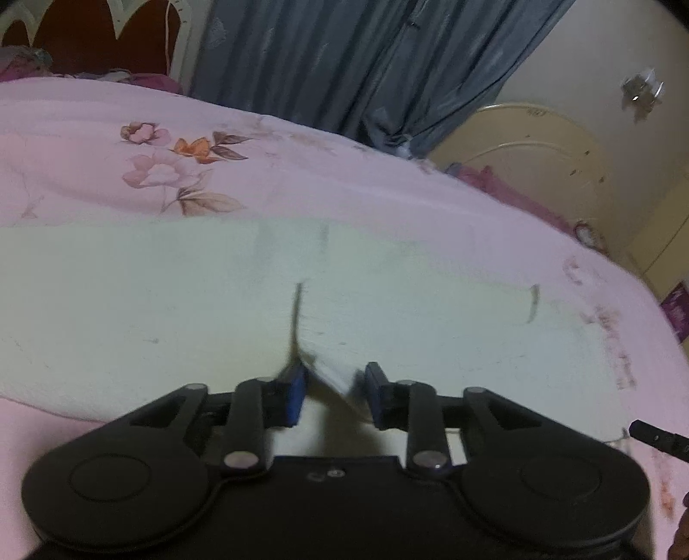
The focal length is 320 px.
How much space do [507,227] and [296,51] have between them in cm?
114.9

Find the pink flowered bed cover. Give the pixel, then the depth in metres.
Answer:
(215, 129), 0.264 metres

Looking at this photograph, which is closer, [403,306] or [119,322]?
[119,322]

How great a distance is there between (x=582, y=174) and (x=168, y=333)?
209.6 centimetres

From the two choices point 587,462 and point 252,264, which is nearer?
point 587,462

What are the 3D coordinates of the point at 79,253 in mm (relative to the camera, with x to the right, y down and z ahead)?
(-146, -22, 137)

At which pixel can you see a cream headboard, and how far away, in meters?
(538,151), 1.327 meters

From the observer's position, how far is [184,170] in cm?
20.9

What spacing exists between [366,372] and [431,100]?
142.0 cm

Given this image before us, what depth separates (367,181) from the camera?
308mm

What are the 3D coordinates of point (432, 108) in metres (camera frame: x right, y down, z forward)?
(0.415, -0.805, 1.202)

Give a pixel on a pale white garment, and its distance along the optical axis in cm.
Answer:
[172, 302], 14.6 cm

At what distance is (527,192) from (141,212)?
72.96 inches

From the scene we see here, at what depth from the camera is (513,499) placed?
0.044m

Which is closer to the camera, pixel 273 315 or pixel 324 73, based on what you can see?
pixel 273 315

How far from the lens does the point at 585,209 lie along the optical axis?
5.075 feet

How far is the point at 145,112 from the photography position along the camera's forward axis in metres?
0.244

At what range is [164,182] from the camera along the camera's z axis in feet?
0.640

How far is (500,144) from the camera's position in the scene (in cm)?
132.3

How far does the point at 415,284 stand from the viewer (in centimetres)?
22.6
